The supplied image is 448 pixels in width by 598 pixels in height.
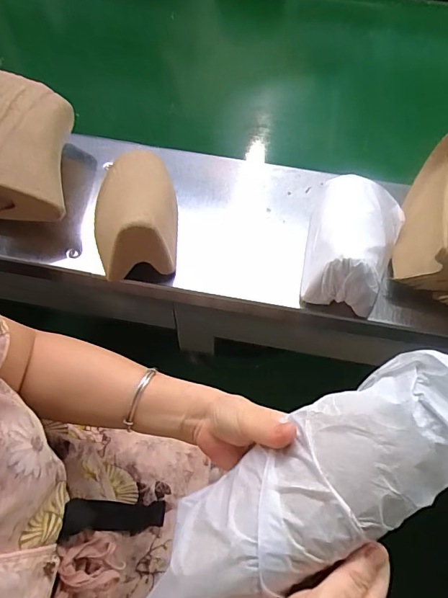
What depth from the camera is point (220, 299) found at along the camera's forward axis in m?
0.551

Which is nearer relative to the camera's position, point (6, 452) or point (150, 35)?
point (6, 452)

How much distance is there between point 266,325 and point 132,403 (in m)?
0.557

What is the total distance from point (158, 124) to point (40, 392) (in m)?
1.036

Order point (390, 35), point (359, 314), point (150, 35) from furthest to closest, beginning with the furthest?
point (150, 35), point (390, 35), point (359, 314)

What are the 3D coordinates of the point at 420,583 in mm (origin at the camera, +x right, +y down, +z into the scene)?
(461, 665, 1006)

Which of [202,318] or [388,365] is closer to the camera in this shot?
[388,365]

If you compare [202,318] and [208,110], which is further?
[208,110]

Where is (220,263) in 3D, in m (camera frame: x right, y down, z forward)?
(-0.005, -0.054, 0.652)

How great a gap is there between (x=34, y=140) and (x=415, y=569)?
1187 millimetres

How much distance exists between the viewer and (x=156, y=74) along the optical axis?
1149 mm

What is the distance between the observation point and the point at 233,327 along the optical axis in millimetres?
1005

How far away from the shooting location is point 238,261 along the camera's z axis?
0.646 m

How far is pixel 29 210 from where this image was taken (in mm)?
542

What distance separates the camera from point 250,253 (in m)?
0.639

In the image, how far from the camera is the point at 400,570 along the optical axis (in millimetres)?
1017

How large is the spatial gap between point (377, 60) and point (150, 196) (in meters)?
0.546

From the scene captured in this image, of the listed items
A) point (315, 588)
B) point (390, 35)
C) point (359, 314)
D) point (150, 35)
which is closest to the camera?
point (315, 588)

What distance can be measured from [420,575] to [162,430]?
95.3cm

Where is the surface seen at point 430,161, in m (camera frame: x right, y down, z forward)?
(0.281, -0.188, 0.585)

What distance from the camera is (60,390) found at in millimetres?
411

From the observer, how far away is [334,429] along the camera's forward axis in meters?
0.308

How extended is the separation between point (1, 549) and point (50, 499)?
5.8 centimetres
